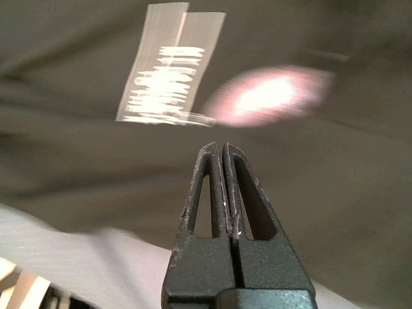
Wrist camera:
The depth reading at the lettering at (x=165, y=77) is 19 centimeters.
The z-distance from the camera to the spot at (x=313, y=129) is 18 centimeters.
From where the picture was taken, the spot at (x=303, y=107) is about 18 centimeters away.
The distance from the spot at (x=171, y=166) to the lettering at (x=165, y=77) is 6 centimeters.
